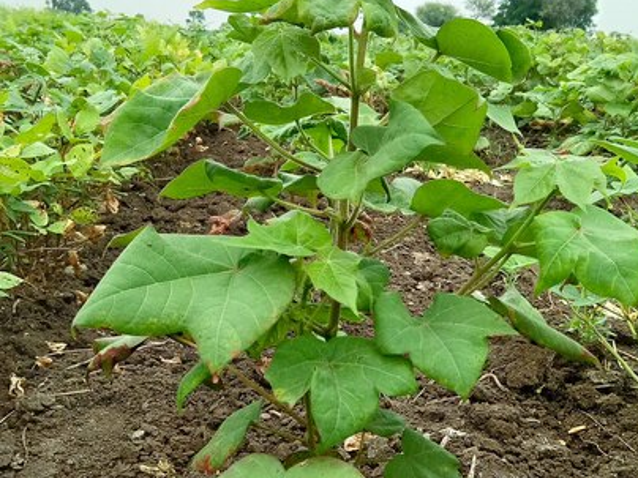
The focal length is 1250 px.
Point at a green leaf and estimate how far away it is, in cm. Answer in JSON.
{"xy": [193, 292], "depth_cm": 69.0}
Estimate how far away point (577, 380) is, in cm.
119.6
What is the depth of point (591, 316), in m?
1.228
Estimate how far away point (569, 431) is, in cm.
111.7
